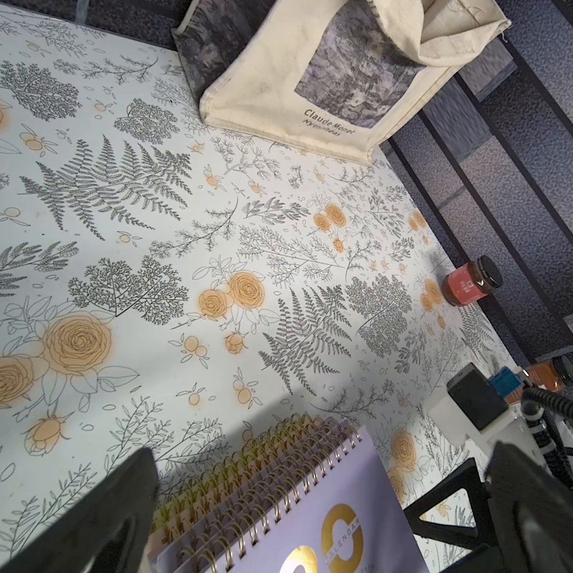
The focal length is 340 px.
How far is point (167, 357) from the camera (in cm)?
27.1
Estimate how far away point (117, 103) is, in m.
0.36
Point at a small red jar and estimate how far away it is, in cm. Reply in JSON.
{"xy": [474, 279], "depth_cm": 57.4}
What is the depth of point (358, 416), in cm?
36.5
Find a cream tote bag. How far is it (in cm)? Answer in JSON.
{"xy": [318, 51], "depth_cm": 42.8}
